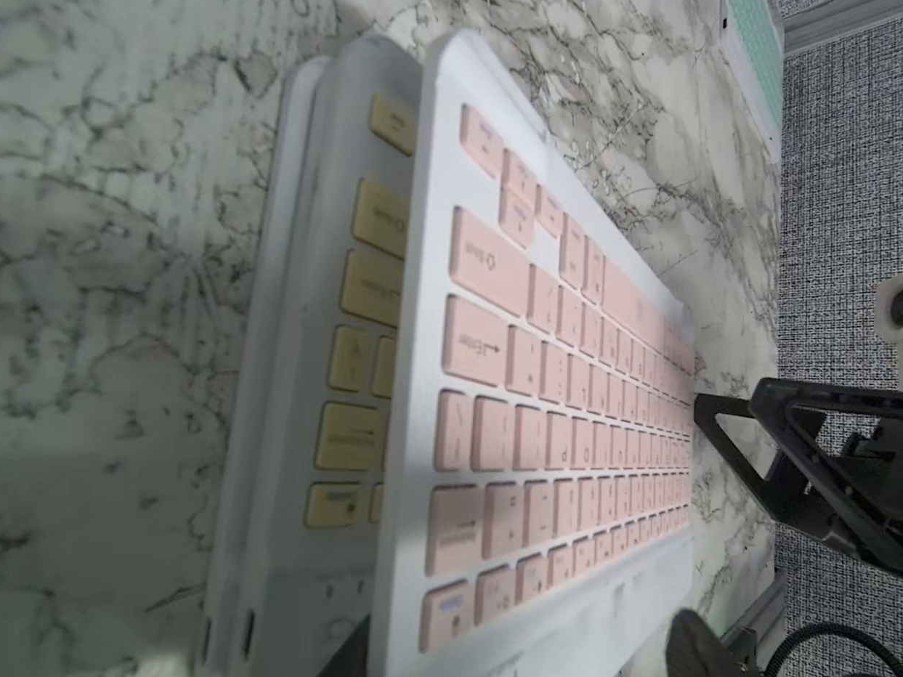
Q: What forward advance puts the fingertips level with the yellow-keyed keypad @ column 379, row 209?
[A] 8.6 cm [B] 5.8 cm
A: [B] 5.8 cm
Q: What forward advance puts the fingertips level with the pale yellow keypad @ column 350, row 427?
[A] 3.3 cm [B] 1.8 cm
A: [A] 3.3 cm
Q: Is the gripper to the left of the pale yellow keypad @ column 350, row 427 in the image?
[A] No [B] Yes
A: [A] No
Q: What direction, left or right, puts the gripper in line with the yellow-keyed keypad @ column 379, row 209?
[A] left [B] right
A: [A] left
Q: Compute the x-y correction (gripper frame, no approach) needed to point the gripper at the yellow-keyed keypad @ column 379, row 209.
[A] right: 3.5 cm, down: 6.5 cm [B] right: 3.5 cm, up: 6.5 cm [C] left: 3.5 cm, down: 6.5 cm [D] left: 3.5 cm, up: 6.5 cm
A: [D] left: 3.5 cm, up: 6.5 cm
